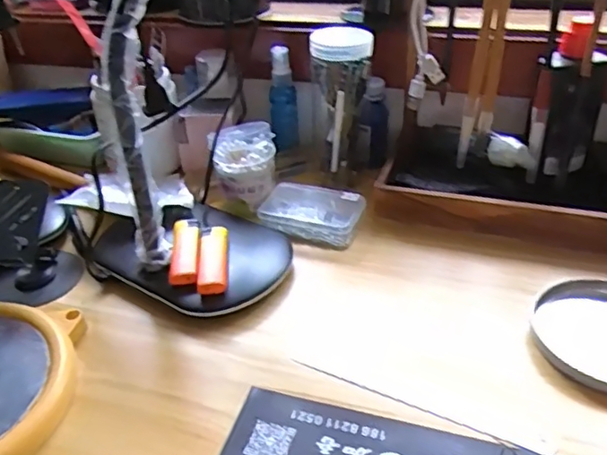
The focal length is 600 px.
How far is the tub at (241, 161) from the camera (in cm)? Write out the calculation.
Edges: (253, 121), (253, 211)
Physical span ≈ 9.2 cm
Span in the image = 211 − 121 = 90 px
Depth = focal length × physical span / span in the image = 600 × 9.2 / 90 = 61.3 cm
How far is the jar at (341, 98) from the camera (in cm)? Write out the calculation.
Edges: (341, 25), (341, 187)
Physical span ≈ 16.8 cm
Span in the image = 187 − 25 = 162 px
Depth = focal length × physical span / span in the image = 600 × 16.8 / 162 = 62.2 cm
